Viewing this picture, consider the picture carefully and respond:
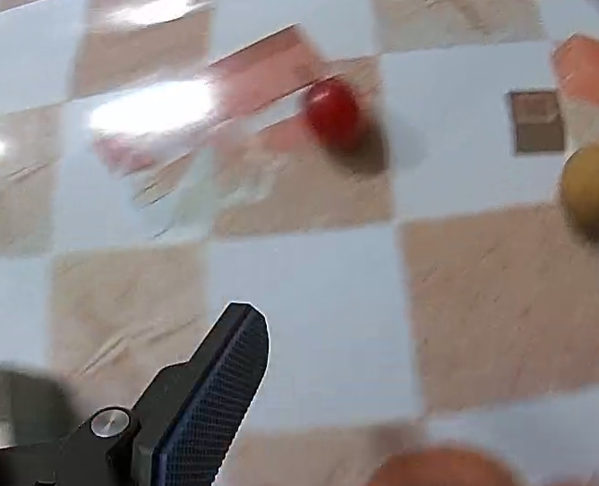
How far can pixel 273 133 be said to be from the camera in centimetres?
19.5

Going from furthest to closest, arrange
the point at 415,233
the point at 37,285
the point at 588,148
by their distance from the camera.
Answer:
the point at 37,285 → the point at 415,233 → the point at 588,148

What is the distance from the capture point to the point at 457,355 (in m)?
0.165

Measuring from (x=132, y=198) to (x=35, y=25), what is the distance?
114 mm

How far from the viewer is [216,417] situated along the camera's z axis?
0.319 feet

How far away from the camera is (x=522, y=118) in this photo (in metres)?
0.178

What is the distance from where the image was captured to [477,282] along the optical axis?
169 mm

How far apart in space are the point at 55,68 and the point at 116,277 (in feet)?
0.334

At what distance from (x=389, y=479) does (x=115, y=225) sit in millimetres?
127

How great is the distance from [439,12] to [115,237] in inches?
5.89

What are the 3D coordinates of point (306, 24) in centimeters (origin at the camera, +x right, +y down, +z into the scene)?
(0.0, -8.4, 20.4)

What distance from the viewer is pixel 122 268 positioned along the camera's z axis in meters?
0.194

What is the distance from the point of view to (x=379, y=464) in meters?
0.162

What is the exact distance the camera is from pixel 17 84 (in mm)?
226

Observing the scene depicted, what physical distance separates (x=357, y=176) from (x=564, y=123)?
7.6 cm

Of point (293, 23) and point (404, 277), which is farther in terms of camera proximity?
point (293, 23)

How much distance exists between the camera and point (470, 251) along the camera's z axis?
6.76 inches

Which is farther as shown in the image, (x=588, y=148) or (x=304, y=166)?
(x=304, y=166)

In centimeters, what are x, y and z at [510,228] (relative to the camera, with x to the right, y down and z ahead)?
(6.8, -0.4, 17.1)

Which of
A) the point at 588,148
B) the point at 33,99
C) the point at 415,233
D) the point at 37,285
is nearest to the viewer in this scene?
the point at 588,148

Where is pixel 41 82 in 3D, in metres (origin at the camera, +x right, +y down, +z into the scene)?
(-0.120, -0.065, 0.223)

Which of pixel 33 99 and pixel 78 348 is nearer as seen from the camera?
pixel 78 348

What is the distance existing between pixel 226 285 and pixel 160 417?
99 mm
